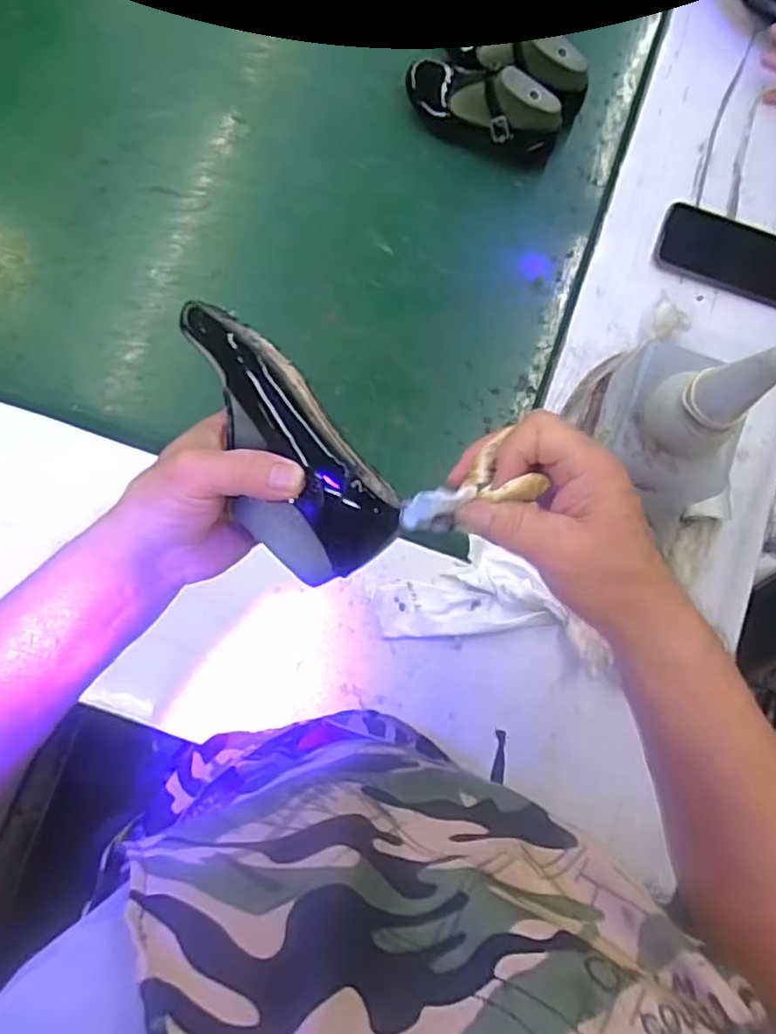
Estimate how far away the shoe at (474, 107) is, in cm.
72.7
